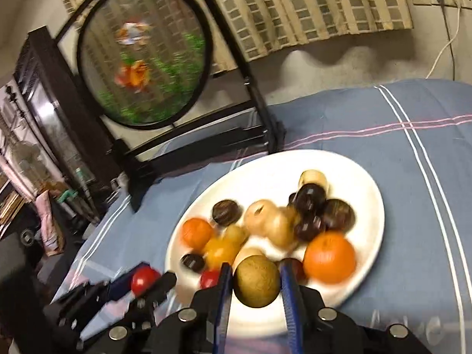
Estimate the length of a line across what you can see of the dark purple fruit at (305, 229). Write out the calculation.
Physical span ~ 3.0 cm
Edges: (296, 237), (321, 217)
Span in pixels = sqrt((321 - 296)**2 + (237 - 217)**2) = 32 px
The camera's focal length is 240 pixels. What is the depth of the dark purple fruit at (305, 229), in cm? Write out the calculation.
Depth = focal length * physical span / span in pixels = 240 * 3.0 / 32 = 22.5 cm
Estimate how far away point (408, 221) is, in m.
0.204
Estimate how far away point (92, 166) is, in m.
1.281
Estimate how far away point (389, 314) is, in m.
0.160
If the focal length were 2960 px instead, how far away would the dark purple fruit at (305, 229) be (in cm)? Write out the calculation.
Depth = focal length * physical span / span in pixels = 2960 * 3.0 / 32 = 277.5 cm
